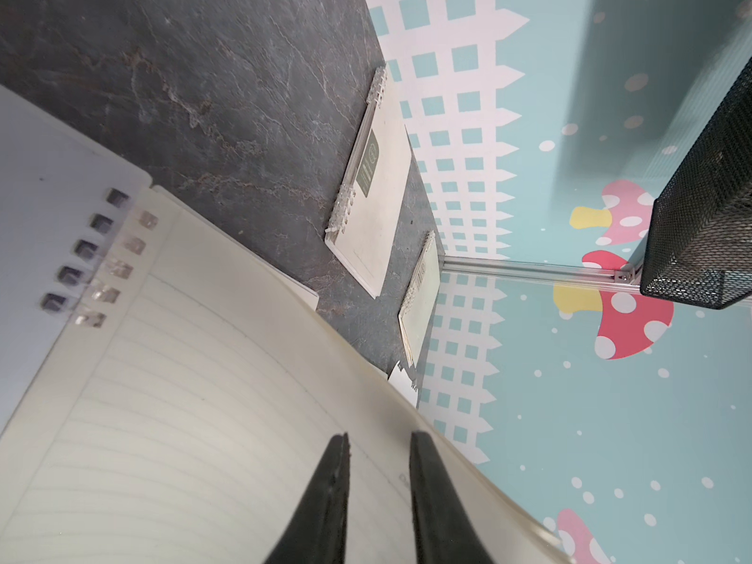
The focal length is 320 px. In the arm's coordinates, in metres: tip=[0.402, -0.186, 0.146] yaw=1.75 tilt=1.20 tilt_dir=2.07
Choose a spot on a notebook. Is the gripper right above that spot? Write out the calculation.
Notebook: pixel (368, 199)
Spot straight below the gripper: (108, 375)
Gap right in the image ≈ 0.247 m
Gap up in the image ≈ 0.083 m
Image right, in the arm's axes = (cos(yaw), sin(yaw)) = (cos(1.75), sin(1.75)) = (-0.178, 0.984)
Image up, in the arm's axes = (-sin(yaw), cos(yaw)) = (-0.984, -0.178)
Move = gap right × image right + gap up × image up = 0.247 × (-0.178, 0.984) + 0.083 × (-0.984, -0.178) = (-0.126, 0.228) m
Target = tip + move = (0.402, -0.186) + (-0.126, 0.228) = (0.276, 0.042) m
Length of the move = √((-0.126)² + 0.228²) = 0.260 m
Lined up (within 0.02 m)? 0.260 ≥ 0.02, so no
